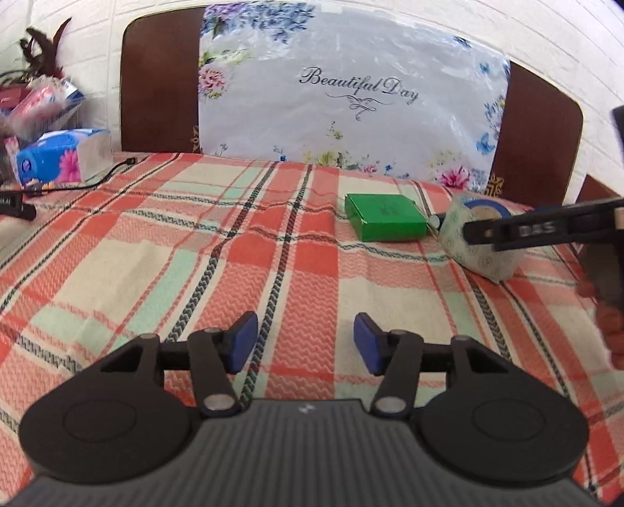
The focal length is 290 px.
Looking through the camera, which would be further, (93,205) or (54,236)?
(93,205)

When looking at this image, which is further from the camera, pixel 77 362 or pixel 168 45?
pixel 168 45

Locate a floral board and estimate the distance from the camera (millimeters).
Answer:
(351, 98), 367 millimeters

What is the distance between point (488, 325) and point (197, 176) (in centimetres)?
33.4

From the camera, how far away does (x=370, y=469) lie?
0.041 m

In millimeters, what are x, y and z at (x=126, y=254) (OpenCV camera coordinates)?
(-134, 2, 192)

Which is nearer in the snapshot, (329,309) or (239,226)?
(329,309)

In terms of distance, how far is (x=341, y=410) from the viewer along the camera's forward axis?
5.9 cm

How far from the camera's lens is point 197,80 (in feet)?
1.195

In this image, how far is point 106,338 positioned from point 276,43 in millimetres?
401

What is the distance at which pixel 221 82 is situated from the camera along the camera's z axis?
1.197ft

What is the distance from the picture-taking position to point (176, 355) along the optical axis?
0.087m

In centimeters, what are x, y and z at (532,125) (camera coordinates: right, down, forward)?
(38.7, -21.4, 34.3)

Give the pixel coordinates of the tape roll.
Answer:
(484, 250)

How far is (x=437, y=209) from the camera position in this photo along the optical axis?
1.044ft

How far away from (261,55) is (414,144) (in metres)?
0.259

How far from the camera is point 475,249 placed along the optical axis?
21.2cm

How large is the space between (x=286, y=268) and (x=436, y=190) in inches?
11.01

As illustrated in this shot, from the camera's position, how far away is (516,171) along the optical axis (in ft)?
1.277

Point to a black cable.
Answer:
[93,187]

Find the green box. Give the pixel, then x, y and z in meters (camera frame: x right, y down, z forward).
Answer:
[384, 222], at (0.066, -0.024, 0.230)
